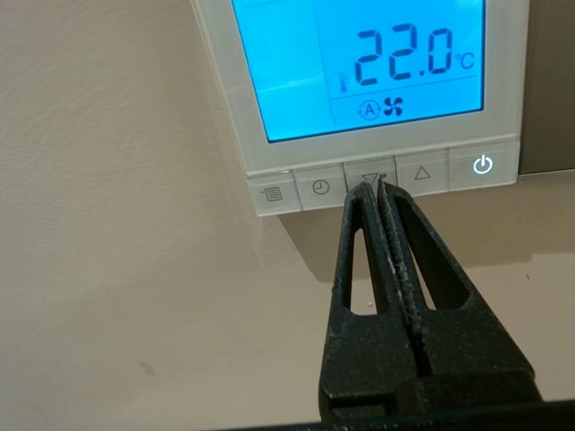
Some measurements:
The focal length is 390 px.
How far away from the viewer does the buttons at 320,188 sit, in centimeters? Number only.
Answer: 11.8
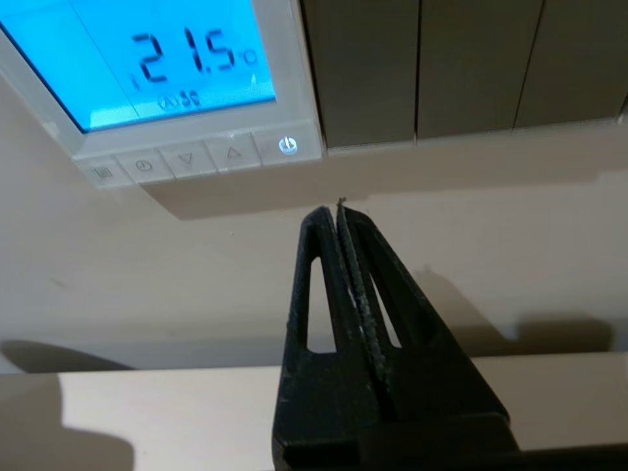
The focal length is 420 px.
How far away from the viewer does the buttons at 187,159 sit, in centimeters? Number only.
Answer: 13.2
